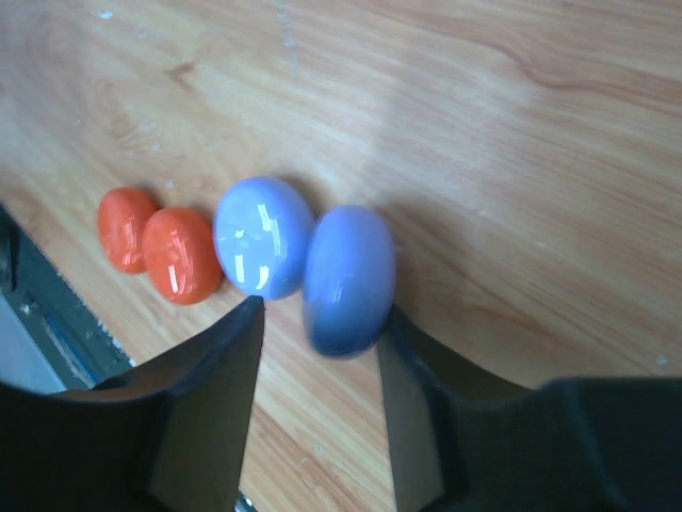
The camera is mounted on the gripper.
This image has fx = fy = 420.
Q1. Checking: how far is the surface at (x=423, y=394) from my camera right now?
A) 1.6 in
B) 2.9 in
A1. B

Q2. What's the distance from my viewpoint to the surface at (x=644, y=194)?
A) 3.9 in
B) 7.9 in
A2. A

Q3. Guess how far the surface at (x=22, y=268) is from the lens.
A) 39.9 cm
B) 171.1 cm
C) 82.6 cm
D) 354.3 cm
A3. A

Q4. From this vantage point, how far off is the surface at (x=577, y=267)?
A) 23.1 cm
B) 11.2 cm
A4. B

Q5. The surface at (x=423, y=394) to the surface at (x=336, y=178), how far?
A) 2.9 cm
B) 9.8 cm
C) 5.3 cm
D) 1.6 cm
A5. B

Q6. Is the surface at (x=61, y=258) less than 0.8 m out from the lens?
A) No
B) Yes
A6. B

